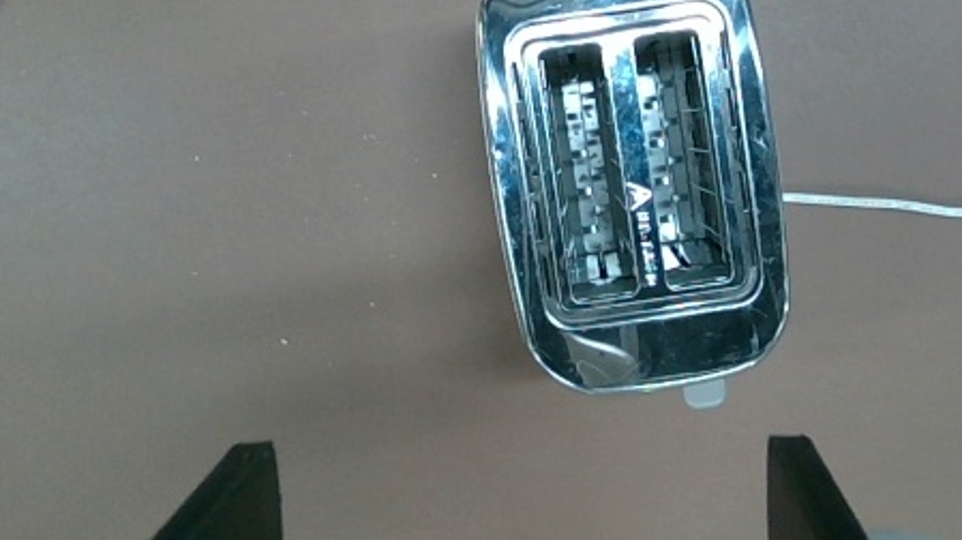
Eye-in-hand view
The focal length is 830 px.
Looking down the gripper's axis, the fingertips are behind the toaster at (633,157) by 28.7 cm.
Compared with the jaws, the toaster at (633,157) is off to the right.
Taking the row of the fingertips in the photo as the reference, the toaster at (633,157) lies above it.
